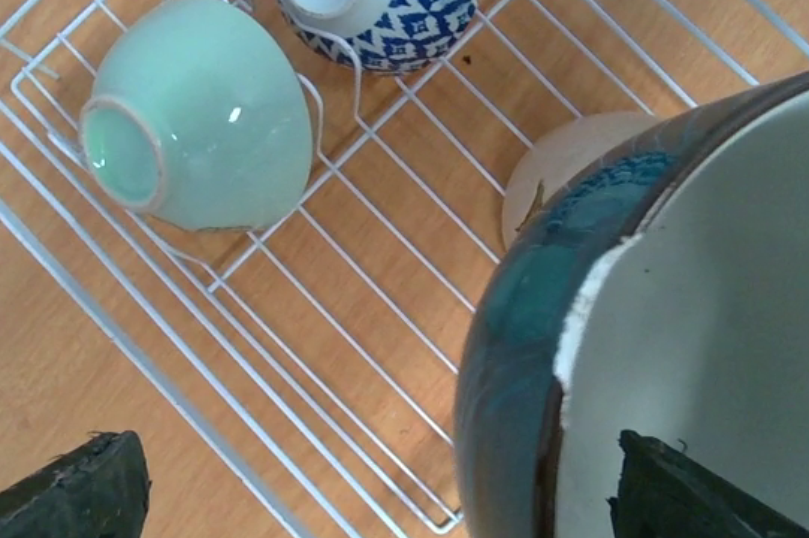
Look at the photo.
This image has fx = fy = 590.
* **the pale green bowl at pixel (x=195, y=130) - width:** 10.2 cm
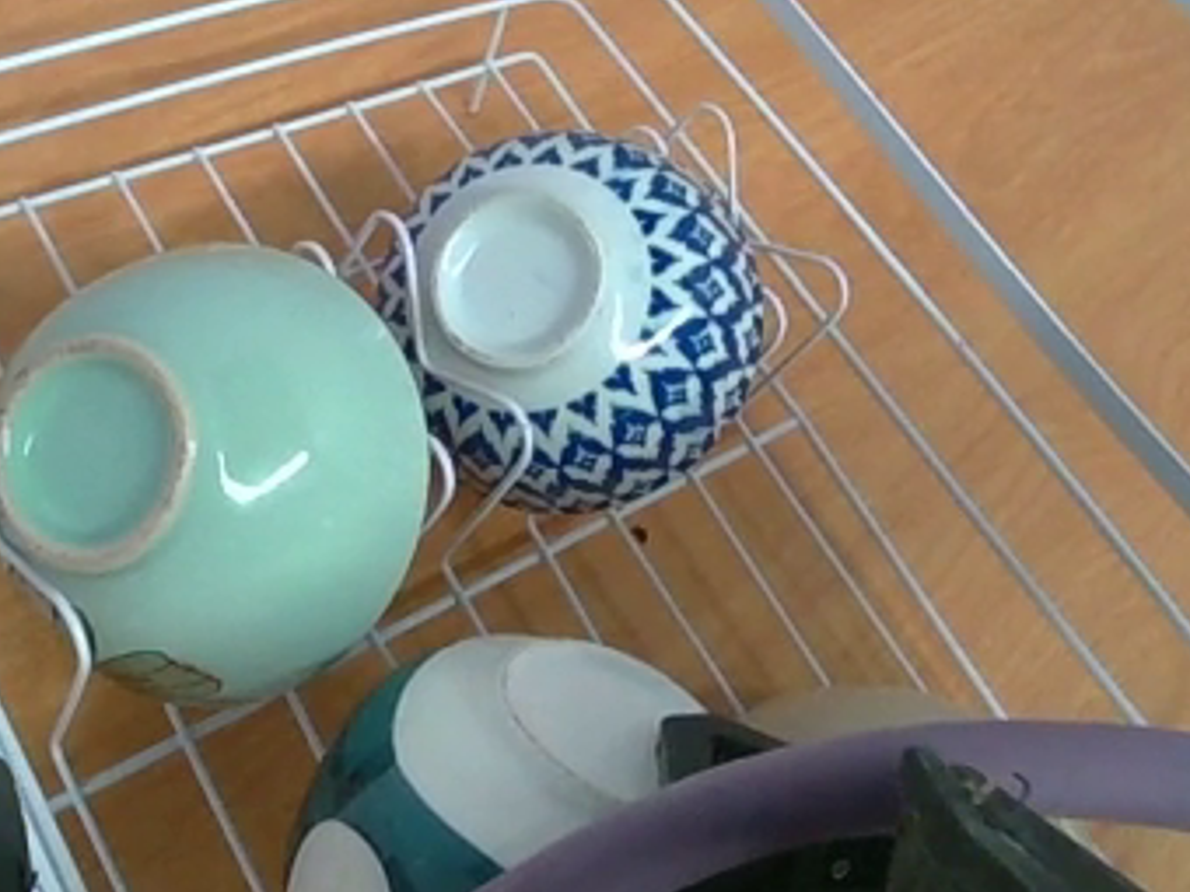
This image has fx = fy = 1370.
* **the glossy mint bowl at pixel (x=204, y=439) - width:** 10.0 cm
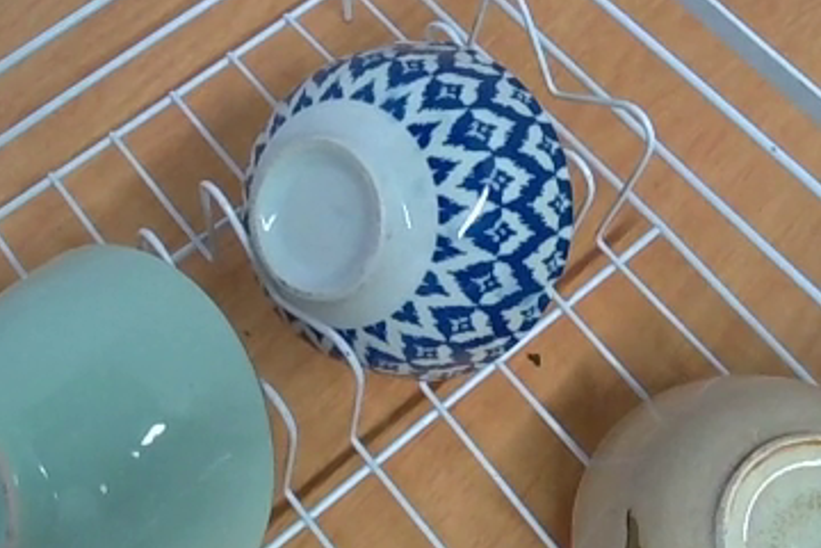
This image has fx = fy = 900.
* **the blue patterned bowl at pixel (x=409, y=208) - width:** 10.0 cm
